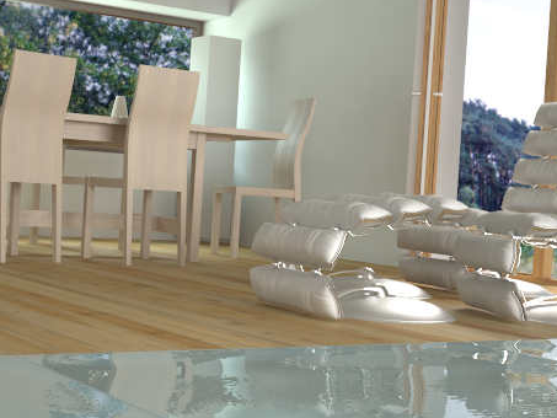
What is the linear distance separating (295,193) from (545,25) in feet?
53.6

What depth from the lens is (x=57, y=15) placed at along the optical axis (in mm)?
8223

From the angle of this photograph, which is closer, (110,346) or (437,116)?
(110,346)

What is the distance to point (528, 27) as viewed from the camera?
21721 mm

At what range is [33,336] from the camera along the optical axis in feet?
9.18

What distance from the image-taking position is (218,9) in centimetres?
856

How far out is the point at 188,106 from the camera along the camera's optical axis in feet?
18.6

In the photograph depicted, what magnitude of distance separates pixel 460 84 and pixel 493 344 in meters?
4.02

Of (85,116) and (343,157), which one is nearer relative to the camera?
(85,116)

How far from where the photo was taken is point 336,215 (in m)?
3.72

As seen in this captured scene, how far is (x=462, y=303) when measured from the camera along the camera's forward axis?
4608 millimetres

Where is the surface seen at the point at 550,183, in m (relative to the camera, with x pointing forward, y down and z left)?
(5.52, -0.13, -1.35)

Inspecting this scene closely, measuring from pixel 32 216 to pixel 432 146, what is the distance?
8.19ft

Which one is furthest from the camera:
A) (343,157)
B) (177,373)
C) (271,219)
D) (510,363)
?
(271,219)

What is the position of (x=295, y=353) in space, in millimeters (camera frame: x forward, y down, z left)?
(2813, 372, -43)

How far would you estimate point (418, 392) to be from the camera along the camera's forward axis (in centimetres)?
236

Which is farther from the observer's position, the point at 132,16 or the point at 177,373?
the point at 132,16

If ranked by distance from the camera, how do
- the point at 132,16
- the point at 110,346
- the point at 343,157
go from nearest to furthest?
the point at 110,346 < the point at 343,157 < the point at 132,16

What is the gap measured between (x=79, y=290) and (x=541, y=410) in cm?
221

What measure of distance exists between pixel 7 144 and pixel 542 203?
261 cm

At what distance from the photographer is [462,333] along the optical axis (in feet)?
11.5

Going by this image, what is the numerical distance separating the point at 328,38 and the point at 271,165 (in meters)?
1.07

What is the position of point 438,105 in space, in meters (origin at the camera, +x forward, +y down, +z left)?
(6.91, -0.65, -1.00)
